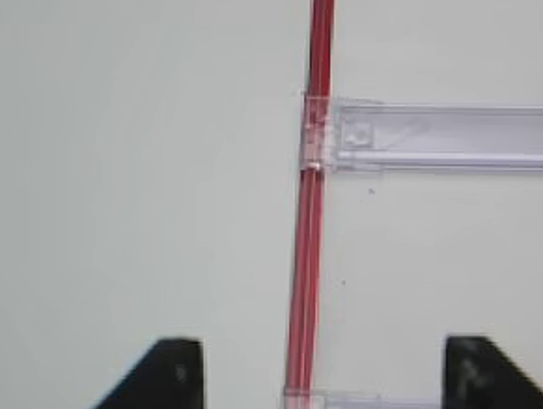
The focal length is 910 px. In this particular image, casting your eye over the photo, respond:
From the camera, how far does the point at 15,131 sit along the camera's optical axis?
0.43 m

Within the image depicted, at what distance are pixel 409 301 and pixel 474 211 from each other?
51 millimetres

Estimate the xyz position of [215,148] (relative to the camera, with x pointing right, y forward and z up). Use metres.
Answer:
(-0.025, 0.411, 0.025)

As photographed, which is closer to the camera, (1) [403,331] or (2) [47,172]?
(1) [403,331]

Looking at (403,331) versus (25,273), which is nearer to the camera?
(403,331)

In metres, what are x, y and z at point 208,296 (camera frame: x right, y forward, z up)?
(-0.026, 0.371, -0.037)

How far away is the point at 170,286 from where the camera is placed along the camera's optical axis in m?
0.38

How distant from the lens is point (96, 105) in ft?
1.41

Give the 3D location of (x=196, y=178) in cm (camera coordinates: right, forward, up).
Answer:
(-3.3, 40.3, 1.2)

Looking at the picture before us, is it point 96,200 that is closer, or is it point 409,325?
point 409,325

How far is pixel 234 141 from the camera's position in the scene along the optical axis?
413mm

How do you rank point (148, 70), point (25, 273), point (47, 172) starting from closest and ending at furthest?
point (25, 273)
point (47, 172)
point (148, 70)

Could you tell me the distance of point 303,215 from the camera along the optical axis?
38.8cm

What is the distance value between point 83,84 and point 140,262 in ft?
0.34

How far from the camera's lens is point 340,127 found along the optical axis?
1.351 feet

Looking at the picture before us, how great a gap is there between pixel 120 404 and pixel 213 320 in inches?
10.57

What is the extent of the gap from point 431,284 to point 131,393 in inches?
10.91

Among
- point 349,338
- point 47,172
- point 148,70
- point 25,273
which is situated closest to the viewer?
point 349,338

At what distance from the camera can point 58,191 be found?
40.6cm

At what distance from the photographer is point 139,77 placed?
43.8 centimetres

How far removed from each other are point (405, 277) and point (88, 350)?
12.9 centimetres

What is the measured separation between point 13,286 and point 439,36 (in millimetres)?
225

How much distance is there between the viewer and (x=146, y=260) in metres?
0.38
